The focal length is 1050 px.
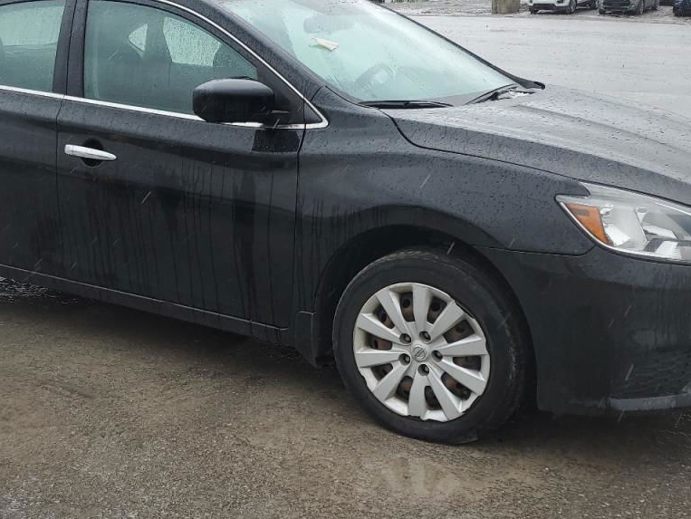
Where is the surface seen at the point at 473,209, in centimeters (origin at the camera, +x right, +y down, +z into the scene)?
(45, -17, 373)

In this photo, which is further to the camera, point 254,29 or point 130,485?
point 254,29

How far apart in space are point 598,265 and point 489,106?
112 cm

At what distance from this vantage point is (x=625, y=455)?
3.92 meters

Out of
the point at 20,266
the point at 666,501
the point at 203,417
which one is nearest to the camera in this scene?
the point at 666,501

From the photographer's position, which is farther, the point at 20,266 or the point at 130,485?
the point at 20,266

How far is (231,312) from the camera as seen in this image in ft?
14.4

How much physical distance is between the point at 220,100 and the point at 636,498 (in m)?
2.10

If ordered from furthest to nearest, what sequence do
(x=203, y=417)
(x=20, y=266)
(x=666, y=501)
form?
(x=20, y=266), (x=203, y=417), (x=666, y=501)

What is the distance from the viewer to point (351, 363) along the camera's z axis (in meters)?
4.08

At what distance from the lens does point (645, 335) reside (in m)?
3.59

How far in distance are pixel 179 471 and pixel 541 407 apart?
1317 millimetres

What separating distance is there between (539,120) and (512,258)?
79cm

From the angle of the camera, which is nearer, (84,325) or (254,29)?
(254,29)

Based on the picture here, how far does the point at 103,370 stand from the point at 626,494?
7.72ft

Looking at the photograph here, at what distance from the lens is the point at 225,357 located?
4.91 m

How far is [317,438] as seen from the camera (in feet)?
13.2

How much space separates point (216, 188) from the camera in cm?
430

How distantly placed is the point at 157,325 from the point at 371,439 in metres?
1.77

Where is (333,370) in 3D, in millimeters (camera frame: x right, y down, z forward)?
(-54, 504, 4787)

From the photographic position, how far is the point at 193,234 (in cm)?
440

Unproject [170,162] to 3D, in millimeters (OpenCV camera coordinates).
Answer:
(-738, -409, 4408)

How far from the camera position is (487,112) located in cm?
428
